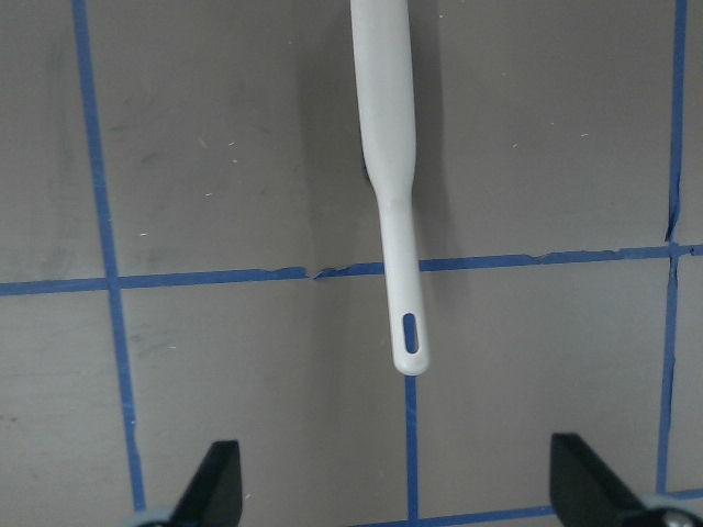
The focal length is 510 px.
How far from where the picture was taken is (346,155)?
1.324 ft

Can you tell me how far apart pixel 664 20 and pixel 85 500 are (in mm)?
621

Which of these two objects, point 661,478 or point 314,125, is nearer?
point 314,125

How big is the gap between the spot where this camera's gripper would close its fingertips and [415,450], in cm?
31.3

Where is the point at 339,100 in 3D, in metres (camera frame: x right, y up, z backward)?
(-0.010, 0.128, -0.396)

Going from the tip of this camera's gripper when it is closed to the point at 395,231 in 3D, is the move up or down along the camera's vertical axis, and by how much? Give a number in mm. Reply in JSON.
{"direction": "up", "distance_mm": 81}

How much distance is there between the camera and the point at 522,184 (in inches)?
16.54

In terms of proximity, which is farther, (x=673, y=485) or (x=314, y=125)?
(x=673, y=485)

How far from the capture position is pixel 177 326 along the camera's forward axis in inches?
16.30

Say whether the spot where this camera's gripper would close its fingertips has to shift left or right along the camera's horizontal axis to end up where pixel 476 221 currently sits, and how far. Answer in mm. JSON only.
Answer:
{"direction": "right", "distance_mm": 90}

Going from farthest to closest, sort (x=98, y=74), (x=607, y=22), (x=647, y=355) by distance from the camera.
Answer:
(x=647, y=355)
(x=607, y=22)
(x=98, y=74)

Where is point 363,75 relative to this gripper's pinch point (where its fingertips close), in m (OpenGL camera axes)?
(-0.005, 0.186, -0.183)

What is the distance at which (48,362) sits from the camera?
0.409 metres

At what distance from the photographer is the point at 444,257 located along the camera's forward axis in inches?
16.71

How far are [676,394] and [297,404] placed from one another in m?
0.346

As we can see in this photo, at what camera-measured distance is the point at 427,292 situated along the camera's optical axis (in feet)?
1.405

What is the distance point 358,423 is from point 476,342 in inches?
4.87

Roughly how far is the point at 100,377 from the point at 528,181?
38.6 centimetres

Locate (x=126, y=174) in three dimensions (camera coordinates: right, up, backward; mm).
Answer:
(-173, 70, -391)

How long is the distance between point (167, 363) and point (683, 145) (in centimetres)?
46.7

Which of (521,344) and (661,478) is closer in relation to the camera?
(521,344)

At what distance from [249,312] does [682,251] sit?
0.376 metres

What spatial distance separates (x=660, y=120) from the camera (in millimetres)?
421

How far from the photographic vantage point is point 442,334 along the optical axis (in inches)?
17.15

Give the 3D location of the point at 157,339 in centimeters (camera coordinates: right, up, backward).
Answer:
(-15.9, -6.1, -41.4)

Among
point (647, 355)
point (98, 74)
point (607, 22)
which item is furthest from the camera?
point (647, 355)

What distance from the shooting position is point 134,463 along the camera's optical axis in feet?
1.410
